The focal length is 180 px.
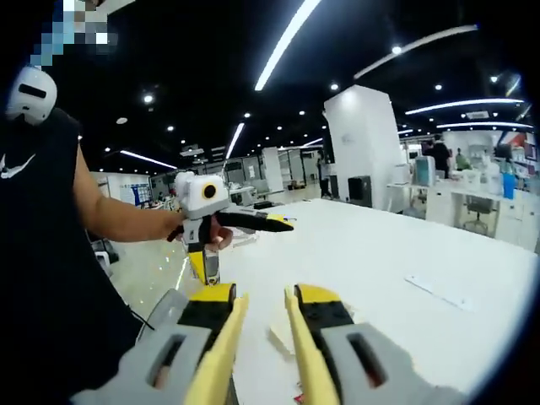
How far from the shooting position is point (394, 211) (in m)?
2.718

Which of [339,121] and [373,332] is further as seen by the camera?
[339,121]

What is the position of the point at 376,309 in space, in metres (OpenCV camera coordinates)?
(0.305, 0.284, 0.359)

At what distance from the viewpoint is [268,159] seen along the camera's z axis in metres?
5.539

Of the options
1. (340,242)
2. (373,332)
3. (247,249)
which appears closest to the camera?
(373,332)

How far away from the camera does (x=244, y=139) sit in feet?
17.998

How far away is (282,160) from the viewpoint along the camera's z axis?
558.4 centimetres

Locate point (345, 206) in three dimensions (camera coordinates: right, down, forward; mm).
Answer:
(717, -4, 1497)

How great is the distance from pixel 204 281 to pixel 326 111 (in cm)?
395.0

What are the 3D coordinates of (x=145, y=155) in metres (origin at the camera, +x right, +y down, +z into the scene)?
(-3.929, -1.662, 4.634)

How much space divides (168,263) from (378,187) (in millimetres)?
3855

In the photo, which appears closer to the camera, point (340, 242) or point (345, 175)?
point (340, 242)

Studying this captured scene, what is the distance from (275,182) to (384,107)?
392.2 cm

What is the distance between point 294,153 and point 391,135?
10.703 feet

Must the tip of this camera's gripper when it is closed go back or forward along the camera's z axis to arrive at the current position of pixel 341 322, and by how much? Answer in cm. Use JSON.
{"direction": "back", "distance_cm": 6.6}

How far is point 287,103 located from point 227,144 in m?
2.747

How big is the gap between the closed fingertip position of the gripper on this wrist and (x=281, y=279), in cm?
54.5

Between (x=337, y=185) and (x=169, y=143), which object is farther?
(x=169, y=143)

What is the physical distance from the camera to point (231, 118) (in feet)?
12.850

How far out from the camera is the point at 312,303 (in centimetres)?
8.1

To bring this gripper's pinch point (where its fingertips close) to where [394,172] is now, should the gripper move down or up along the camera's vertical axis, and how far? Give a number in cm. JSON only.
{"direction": "up", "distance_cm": 58.8}

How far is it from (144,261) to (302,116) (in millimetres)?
5068

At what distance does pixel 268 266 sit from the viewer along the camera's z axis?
0.742 m

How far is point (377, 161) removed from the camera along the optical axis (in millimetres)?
2517

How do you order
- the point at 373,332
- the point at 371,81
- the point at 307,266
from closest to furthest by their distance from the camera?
the point at 373,332 < the point at 307,266 < the point at 371,81

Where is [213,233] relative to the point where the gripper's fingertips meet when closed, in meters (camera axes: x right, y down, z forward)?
(-0.109, -0.006, 0.189)

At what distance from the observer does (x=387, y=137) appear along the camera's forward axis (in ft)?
8.301
